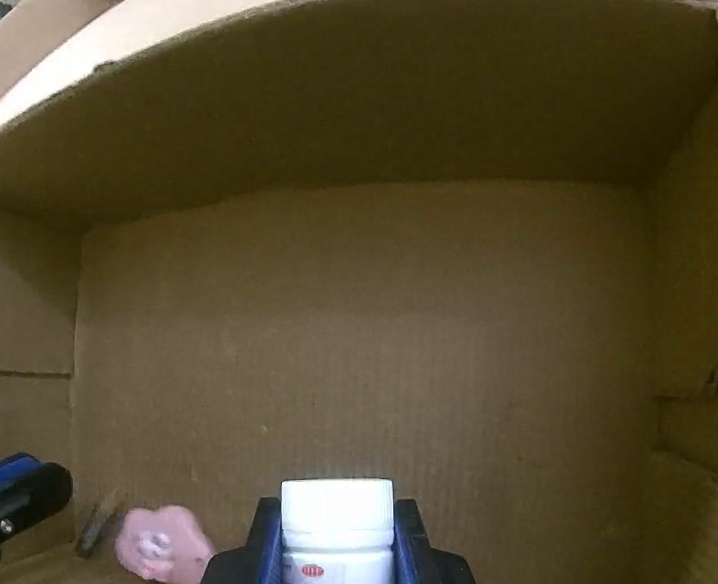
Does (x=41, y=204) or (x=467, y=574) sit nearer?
(x=467, y=574)

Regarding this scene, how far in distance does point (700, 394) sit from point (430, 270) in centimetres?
10.2

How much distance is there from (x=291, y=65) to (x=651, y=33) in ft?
0.279

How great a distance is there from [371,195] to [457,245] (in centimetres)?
3.9

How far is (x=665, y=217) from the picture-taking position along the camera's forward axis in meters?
0.138

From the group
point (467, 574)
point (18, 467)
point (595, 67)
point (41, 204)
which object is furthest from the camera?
point (41, 204)

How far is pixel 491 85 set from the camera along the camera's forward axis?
115 mm

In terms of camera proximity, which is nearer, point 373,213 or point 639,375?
point 639,375

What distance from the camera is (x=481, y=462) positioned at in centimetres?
15.6

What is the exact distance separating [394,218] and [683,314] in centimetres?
10.9

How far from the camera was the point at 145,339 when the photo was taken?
8.26 inches

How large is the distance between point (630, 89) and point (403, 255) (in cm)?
10.2

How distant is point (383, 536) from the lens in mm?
92

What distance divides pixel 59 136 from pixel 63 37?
14.4cm

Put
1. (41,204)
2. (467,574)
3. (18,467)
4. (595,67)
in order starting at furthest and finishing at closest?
(41,204), (18,467), (595,67), (467,574)

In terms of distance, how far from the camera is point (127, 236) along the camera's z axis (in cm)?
22.4

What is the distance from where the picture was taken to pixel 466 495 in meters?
0.155

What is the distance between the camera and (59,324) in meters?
0.217

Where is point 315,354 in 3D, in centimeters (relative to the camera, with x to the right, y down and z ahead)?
(-1.7, 2.4, 18.3)

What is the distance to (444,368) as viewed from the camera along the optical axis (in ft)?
0.550

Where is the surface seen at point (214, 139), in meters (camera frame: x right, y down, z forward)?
(-0.047, -0.052, 0.150)

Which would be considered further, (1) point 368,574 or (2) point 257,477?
(2) point 257,477

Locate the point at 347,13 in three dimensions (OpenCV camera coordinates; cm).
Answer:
(-0.2, -6.2, 9.3)
